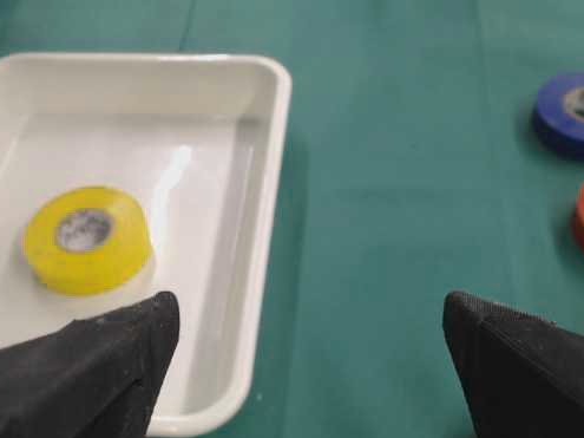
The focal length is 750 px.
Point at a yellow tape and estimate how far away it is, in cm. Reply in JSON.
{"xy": [87, 242], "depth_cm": 46.5}
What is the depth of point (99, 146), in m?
0.549
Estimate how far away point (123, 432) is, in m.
0.135
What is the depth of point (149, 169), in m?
0.533
